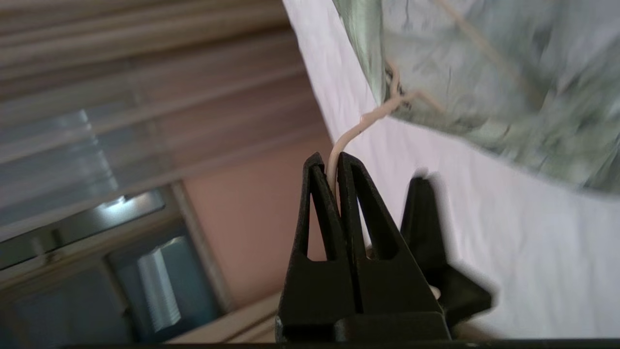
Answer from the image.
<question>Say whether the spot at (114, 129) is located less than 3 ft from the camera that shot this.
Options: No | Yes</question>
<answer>No</answer>
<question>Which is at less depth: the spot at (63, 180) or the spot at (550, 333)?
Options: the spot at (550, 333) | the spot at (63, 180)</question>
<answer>the spot at (550, 333)</answer>
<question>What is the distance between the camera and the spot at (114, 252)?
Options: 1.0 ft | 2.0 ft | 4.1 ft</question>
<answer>4.1 ft</answer>
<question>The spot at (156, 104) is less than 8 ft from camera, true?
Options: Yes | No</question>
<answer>Yes</answer>
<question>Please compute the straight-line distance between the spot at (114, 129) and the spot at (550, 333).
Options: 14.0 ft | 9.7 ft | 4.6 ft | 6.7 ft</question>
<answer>4.6 ft</answer>
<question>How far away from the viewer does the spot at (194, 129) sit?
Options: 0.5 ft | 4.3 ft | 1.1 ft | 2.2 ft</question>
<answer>4.3 ft</answer>
